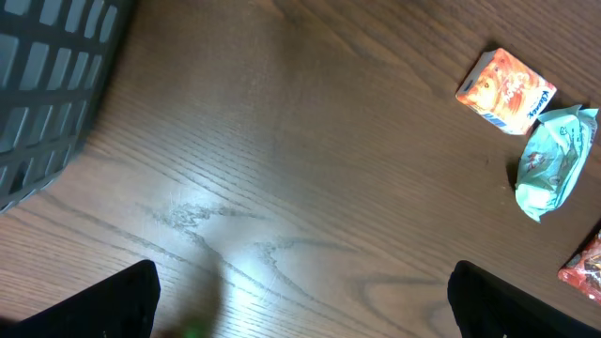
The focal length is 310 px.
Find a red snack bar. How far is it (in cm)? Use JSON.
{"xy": [580, 272], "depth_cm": 37.0}
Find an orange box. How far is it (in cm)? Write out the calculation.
Location: (505, 92)
Opposite edges: (473, 69), (538, 114)
Span in pixels = sqrt((538 - 473)^2 + (114 - 69)^2) = 79 px
Physical span: about 7.4 cm
Depth = focal length * physical span / span in pixels = 310 * 7.4 / 79 = 29.0 cm
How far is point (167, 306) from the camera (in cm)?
31.9
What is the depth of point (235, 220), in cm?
30.7
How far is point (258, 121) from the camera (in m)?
0.29
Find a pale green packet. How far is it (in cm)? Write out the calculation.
Location: (558, 148)
Opposite edges: (528, 215), (577, 105)
Span in pixels = sqrt((577 - 528)^2 + (215 - 105)^2) = 120 px
Physical span: about 12.2 cm
Depth = focal length * physical span / span in pixels = 310 * 12.2 / 120 = 31.5 cm
